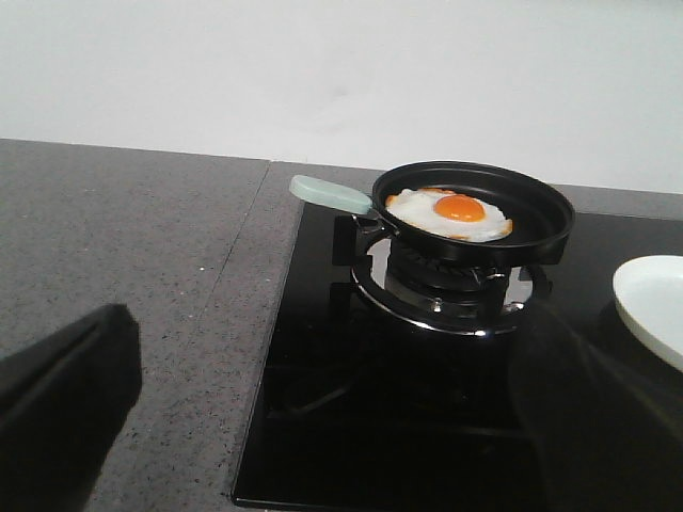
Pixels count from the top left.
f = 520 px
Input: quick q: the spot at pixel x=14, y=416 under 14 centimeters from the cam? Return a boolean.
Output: True
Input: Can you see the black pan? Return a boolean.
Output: True
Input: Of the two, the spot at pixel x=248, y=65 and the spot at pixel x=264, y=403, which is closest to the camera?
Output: The spot at pixel x=264, y=403, I think.
